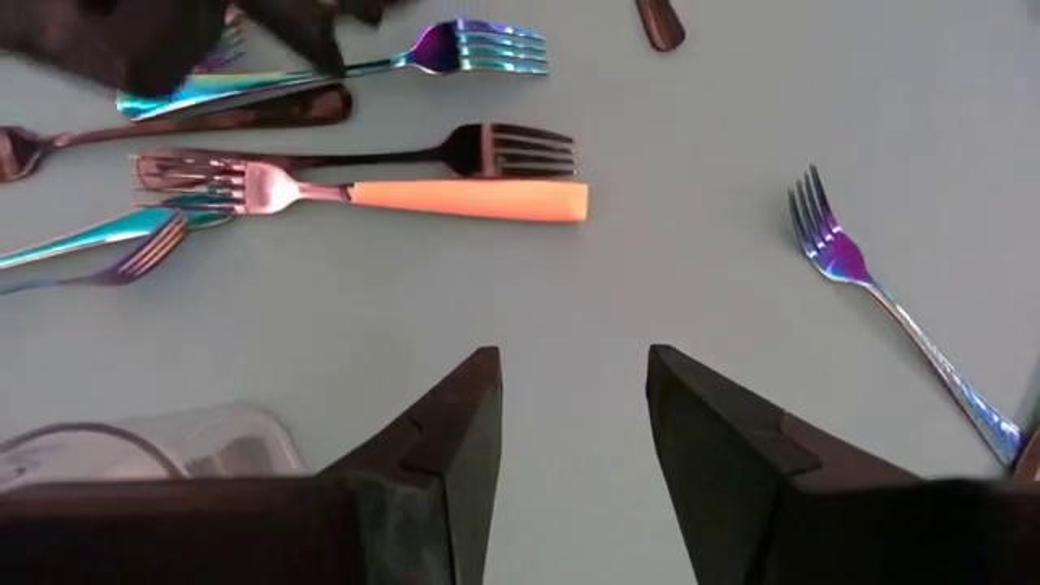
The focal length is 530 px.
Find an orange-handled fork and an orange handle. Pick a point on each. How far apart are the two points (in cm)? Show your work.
Orange-handled fork: at (244, 187), depth ≈ 24.6 cm
Orange handle: at (485, 197), depth ≈ 25.1 cm
Offset across the image ≈ 11.2 cm
Depth offset = 25.1 − 24.6 = 0.5 cm
Straight-line distance = √(offset across the image² + depth offset²) = √(11.2² + 0.5²) = 11.2 cm
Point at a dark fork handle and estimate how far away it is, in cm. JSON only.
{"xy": [667, 30], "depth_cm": 27.7}
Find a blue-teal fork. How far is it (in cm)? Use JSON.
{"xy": [829, 246], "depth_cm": 27.9}
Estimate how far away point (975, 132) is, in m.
0.296
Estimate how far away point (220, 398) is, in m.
0.245
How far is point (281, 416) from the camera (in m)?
0.248
